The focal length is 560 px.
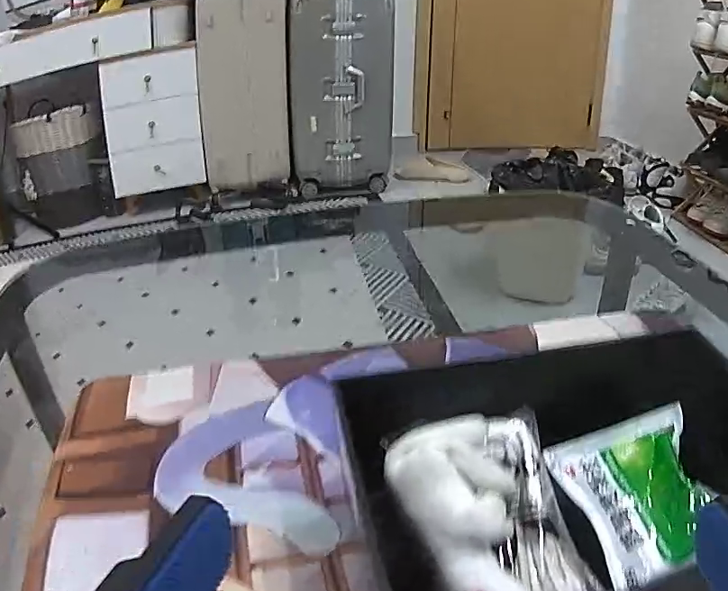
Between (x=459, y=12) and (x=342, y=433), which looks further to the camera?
(x=459, y=12)

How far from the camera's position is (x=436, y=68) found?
2.293 meters

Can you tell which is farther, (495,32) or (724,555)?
(495,32)

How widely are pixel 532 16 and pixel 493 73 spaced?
33.0cm

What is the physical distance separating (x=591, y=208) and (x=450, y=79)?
190.5cm

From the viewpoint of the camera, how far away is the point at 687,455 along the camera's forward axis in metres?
0.231

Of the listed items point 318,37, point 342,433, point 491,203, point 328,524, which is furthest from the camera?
point 318,37

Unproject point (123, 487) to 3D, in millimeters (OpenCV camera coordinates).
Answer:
(-131, 97, 262)

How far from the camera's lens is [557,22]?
7.345ft

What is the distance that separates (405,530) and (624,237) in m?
0.505

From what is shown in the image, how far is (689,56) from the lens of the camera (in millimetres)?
1838

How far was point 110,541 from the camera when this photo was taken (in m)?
0.231

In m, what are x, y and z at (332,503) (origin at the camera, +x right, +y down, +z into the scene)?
(-0.017, 0.098, 0.252)

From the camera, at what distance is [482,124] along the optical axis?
2.453m

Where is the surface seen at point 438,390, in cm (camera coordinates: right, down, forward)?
(3.0, 3.9, 22.5)

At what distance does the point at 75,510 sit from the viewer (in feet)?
0.809

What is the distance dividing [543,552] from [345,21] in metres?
1.791

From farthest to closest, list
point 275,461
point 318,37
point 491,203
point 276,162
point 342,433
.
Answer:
point 276,162
point 318,37
point 491,203
point 275,461
point 342,433

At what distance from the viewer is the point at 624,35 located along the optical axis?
224.8 cm

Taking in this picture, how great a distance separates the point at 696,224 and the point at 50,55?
229.7 cm

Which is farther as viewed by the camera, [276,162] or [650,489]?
[276,162]

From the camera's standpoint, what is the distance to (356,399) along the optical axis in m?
0.218

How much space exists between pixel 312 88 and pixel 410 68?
69.0cm
